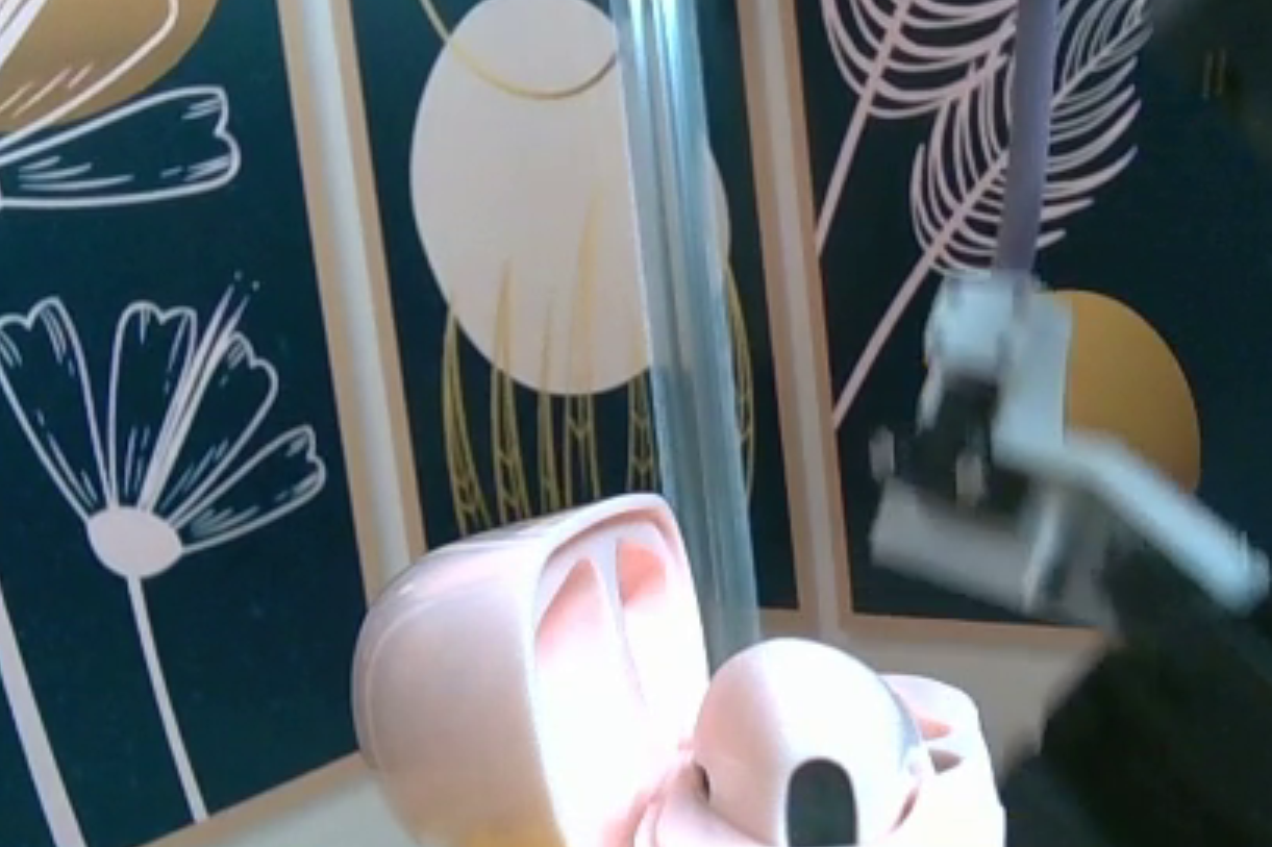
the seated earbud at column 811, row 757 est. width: 13mm.
